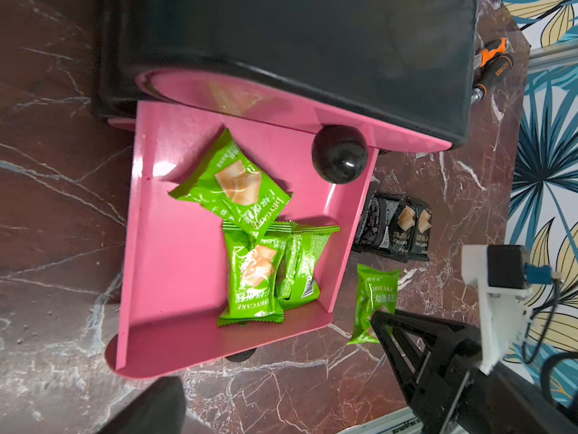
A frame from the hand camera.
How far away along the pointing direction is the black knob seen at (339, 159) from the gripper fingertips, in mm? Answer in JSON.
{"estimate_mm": 96}
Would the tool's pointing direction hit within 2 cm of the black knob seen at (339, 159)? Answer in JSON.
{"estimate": false}
